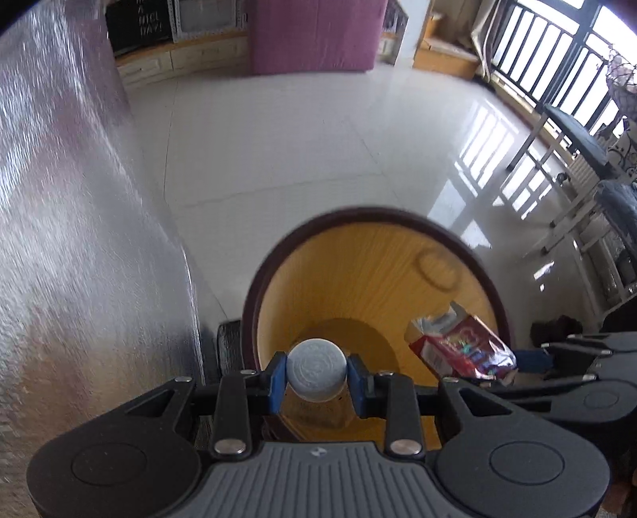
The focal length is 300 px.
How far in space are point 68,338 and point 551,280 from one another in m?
1.338

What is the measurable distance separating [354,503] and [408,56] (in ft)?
7.434

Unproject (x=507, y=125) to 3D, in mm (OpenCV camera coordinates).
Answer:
(1232, -1074, 1428)

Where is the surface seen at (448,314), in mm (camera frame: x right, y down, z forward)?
(106, 20, 225)

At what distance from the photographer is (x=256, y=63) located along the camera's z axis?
1200 millimetres

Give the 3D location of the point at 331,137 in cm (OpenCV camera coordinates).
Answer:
(5.3, -61.9, 109.1)

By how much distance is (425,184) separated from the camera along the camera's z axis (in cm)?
103.0

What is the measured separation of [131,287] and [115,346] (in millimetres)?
71

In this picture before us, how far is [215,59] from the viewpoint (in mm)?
1265

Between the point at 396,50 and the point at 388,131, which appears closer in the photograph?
the point at 388,131

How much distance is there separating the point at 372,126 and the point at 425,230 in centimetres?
112.1

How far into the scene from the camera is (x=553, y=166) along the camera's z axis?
1.315 meters

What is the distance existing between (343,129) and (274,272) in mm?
1123

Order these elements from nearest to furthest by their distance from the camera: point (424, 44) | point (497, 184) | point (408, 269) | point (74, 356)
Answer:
point (74, 356) → point (408, 269) → point (497, 184) → point (424, 44)

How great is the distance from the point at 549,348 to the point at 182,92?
174.5cm

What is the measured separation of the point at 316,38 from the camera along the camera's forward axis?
1144 millimetres

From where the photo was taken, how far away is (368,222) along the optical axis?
27.2 cm

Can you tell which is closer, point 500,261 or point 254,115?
point 500,261

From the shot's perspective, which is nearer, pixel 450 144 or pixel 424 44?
pixel 450 144

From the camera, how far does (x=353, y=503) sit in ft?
0.156

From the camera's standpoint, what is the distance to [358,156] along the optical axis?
3.459 ft

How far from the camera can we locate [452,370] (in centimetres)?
18.5

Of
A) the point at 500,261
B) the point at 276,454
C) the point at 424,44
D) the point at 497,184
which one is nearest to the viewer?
the point at 276,454
